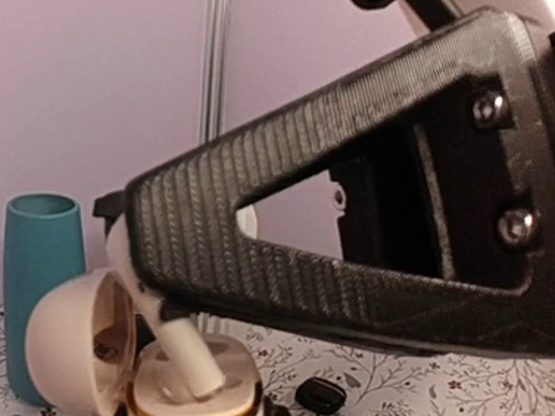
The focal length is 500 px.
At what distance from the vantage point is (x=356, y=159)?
4.41 inches

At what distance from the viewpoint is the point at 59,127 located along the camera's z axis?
25.91 inches

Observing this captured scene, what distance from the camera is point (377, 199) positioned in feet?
0.355

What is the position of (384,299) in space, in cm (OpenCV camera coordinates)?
(1.7, 1.4, 7.6)

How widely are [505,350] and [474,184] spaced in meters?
0.030

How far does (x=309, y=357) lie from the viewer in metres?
0.630

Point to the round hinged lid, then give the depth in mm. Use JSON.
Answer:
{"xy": [83, 343], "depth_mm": 70}

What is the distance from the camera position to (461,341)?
0.254 feet

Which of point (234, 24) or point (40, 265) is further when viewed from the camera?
point (234, 24)

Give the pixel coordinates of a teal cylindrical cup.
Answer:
(44, 285)

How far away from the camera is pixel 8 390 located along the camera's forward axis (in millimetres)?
470

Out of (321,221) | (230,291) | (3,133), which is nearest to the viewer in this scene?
(230,291)

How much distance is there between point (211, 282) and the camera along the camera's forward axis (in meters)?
0.070

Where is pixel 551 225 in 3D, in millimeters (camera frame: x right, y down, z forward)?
(50, 4, 83)

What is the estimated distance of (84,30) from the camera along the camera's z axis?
2.142 feet

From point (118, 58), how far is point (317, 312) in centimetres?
73.6

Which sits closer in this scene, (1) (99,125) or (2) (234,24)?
(1) (99,125)

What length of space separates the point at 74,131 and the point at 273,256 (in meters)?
0.686

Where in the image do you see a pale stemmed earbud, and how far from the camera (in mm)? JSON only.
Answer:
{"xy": [183, 354], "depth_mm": 71}

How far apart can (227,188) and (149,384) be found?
0.033 meters
